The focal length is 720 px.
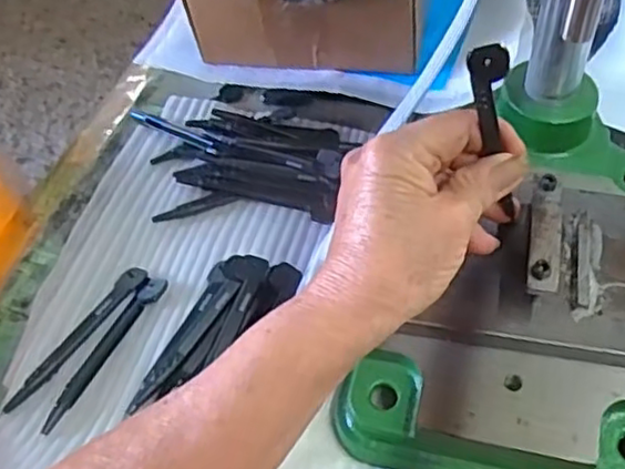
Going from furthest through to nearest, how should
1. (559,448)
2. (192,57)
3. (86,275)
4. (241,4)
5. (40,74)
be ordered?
1. (40,74)
2. (192,57)
3. (241,4)
4. (86,275)
5. (559,448)

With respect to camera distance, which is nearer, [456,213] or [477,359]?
[456,213]

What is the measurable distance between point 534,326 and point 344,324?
11.0 centimetres

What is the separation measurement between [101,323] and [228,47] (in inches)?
8.39

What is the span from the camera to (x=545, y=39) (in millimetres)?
384

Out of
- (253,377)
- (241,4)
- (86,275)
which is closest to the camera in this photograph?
(253,377)

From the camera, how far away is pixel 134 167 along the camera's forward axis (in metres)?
0.480

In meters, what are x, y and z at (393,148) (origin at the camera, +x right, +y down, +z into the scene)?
(0.033, -0.035, 0.291)

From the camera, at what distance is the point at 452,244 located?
292mm

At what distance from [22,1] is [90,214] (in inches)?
42.80

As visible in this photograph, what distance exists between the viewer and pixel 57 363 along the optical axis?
0.398 metres

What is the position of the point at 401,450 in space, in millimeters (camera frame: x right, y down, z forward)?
(43, 104, 348)

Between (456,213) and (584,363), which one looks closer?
(456,213)

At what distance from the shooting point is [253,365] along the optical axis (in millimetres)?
277

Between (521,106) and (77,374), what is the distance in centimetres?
28.7

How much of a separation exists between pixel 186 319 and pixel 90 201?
11.3cm

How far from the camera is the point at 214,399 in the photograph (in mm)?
277

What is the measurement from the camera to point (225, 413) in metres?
0.274

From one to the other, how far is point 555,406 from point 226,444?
0.151m

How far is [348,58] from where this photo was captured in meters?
0.496

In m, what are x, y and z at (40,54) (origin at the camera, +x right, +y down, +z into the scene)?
(-0.470, -0.315, 1.326)

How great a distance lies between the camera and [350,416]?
356 millimetres

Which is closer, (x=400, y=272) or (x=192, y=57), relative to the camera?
(x=400, y=272)
